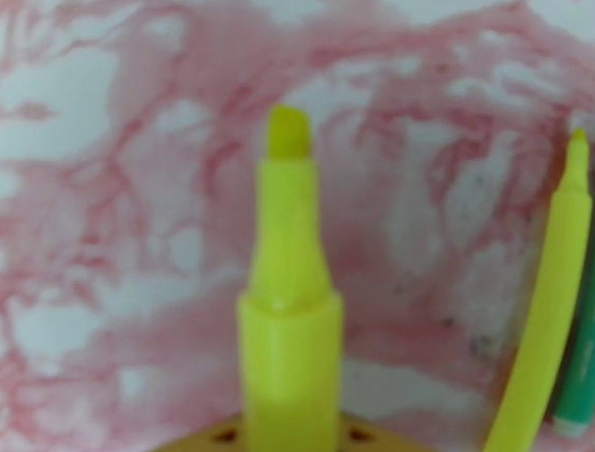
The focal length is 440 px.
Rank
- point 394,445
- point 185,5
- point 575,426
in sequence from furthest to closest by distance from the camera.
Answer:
point 185,5 → point 575,426 → point 394,445

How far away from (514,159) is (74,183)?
0.147 meters

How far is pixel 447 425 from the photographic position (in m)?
0.123

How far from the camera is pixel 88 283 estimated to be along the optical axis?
129 mm

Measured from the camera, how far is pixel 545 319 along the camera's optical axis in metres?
0.112

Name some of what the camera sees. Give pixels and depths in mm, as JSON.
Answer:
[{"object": "uncapped yellow plastic highlighter", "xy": [288, 337], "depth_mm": 57}]

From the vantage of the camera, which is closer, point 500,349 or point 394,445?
point 394,445

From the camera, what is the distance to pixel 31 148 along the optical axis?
5.27 inches

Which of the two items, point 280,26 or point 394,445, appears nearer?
point 394,445

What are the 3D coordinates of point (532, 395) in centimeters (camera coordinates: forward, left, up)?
(10.9, -7.1, -5.1)

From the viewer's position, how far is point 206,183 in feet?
0.432

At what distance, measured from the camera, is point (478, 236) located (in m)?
0.129

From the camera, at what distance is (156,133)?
13.4cm

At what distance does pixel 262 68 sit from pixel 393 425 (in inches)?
4.75

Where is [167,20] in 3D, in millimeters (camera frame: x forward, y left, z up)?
(138, 47, 73)

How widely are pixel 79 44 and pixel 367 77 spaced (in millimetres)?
106

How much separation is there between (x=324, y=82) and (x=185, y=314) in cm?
8.4

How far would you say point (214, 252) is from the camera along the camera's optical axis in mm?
129
